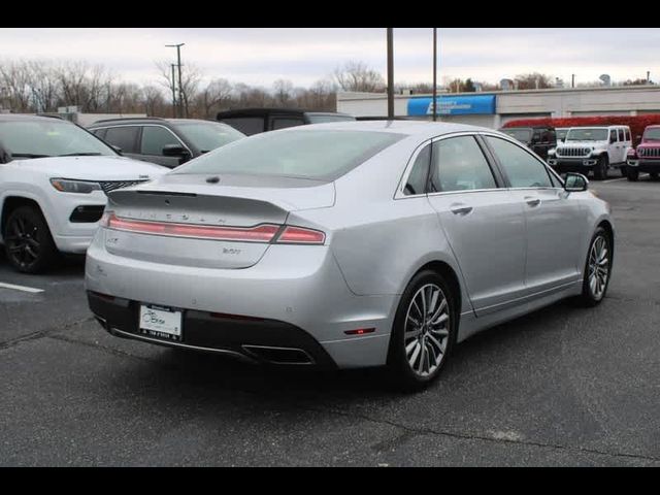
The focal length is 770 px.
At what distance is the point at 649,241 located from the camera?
1056 centimetres

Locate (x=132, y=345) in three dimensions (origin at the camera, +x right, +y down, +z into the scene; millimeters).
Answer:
(-1353, 675, 5246)

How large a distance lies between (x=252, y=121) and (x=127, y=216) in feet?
32.6

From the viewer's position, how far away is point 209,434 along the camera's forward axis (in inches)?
147

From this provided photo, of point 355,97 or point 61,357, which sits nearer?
point 61,357

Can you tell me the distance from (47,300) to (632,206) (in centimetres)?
1310

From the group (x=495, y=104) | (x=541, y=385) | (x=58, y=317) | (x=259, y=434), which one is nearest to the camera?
(x=259, y=434)

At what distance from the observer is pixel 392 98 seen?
22.6 metres

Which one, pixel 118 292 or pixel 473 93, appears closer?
pixel 118 292

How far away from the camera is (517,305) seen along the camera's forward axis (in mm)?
5301

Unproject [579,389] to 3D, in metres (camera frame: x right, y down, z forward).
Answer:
(1.44, 0.82, 4.42)

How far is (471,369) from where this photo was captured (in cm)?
482

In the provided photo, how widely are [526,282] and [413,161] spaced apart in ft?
4.68

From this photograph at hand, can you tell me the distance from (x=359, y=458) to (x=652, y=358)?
2533 mm

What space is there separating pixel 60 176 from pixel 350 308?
4.75 meters

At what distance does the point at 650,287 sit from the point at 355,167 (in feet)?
14.3

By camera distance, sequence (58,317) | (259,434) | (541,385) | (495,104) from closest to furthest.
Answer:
(259,434), (541,385), (58,317), (495,104)

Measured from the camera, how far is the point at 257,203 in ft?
12.4

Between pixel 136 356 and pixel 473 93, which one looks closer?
pixel 136 356

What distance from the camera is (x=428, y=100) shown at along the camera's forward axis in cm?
6006

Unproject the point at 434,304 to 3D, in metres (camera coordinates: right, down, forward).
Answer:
(0.60, 0.33, 4.41)

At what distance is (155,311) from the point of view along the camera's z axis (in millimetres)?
3928

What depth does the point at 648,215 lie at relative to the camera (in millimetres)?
14344
